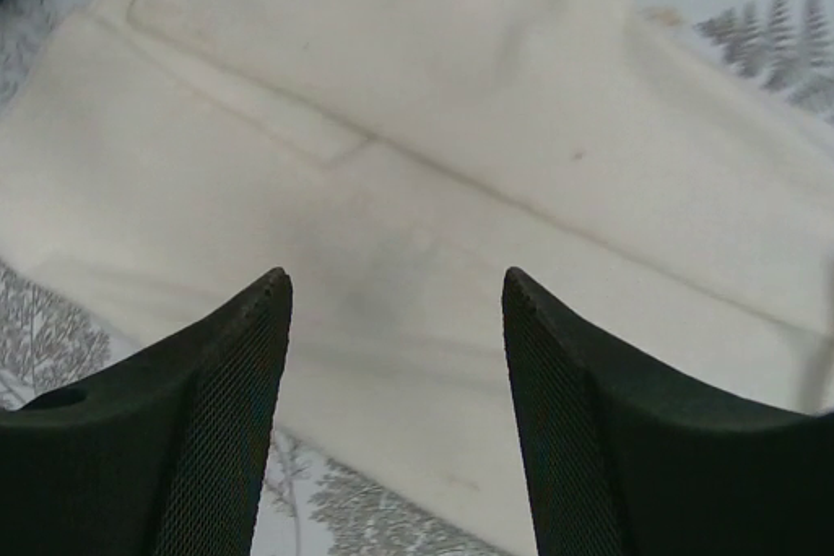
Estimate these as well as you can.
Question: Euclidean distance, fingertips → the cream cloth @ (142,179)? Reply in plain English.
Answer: Straight-line range from the fingertips to the cream cloth @ (142,179): 19.3 centimetres.

